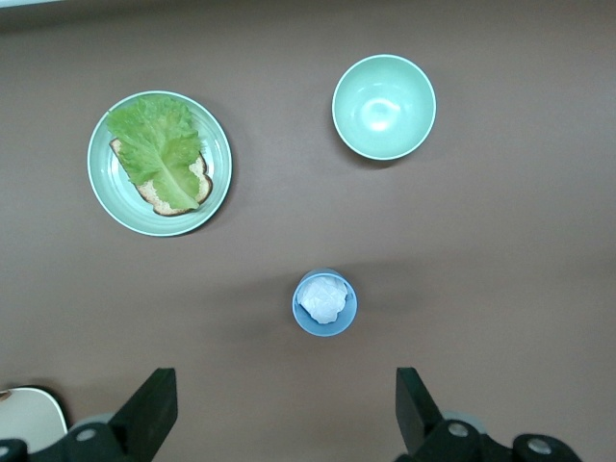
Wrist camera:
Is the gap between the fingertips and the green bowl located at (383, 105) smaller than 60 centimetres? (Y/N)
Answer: Y
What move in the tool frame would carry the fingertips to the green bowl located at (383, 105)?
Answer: 11.1 centimetres right, 21.2 centimetres up and 37.8 centimetres forward
